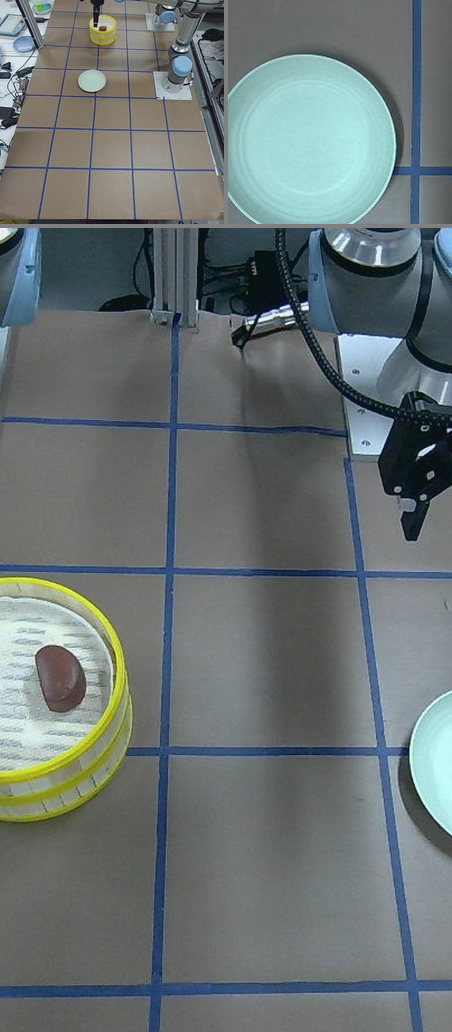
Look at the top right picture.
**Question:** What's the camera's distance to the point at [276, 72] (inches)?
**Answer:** 21.0 in

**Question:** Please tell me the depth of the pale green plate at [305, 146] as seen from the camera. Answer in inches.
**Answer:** 21.1 in

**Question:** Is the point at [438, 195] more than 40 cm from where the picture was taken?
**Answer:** yes

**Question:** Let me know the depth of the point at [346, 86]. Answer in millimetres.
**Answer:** 526 mm

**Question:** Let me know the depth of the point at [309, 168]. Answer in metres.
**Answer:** 0.535 m

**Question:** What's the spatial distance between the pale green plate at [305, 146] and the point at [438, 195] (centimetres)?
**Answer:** 16.2 cm

